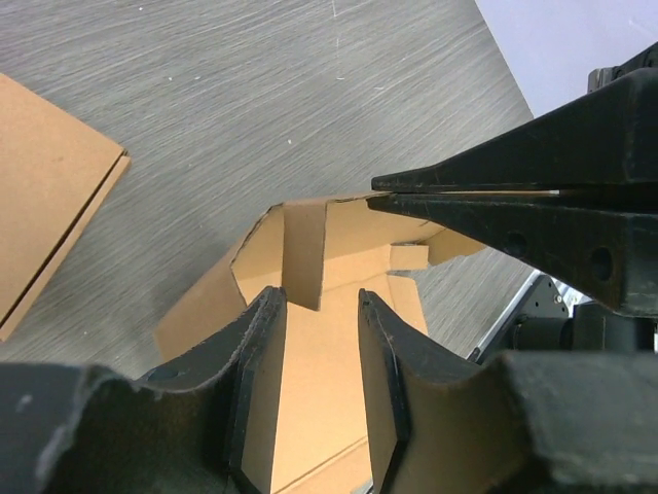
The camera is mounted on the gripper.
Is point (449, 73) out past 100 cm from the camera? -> no
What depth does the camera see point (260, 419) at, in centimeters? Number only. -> 9.2
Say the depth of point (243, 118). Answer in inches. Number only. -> 13.4
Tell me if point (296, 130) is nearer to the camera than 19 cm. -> no
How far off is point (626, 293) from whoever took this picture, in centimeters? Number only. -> 8.4
